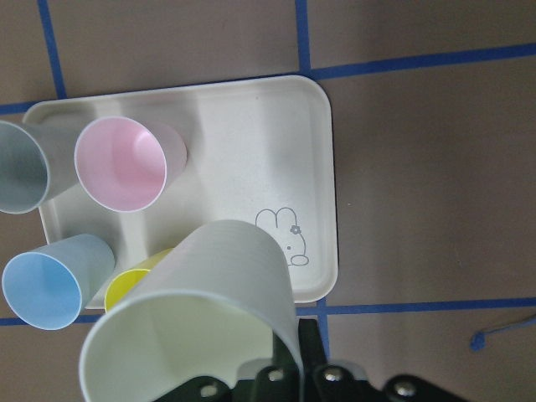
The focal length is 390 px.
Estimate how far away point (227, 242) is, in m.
0.162
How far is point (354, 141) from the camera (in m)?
0.362
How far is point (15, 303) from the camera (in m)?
0.355
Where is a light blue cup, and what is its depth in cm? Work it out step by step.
Pixel: (51, 280)
Endpoints: (48, 244), (73, 320)
Span in pixels = √((73 - 48)² + (320 - 244)²) = 80 px
Physical span ≈ 7.3 cm
Distance from the camera = focal length · physical span / span in pixels = 390 · 7.3 / 80 = 35.6 cm
